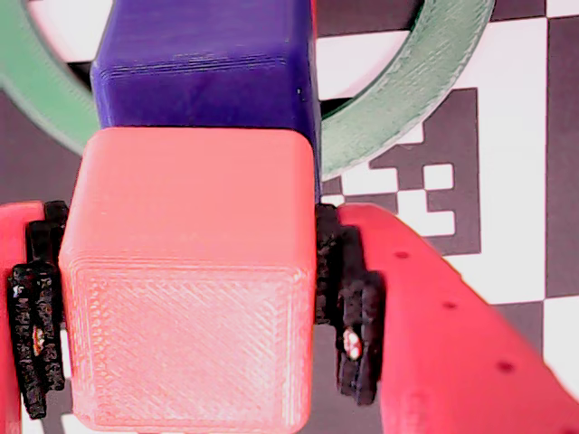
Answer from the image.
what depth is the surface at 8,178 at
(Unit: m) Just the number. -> 0.140
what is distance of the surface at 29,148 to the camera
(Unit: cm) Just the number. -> 13.7
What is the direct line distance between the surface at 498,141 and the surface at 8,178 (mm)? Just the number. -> 117
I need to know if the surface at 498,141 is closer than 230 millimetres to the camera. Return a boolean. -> true
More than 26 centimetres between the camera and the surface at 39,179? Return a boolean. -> false
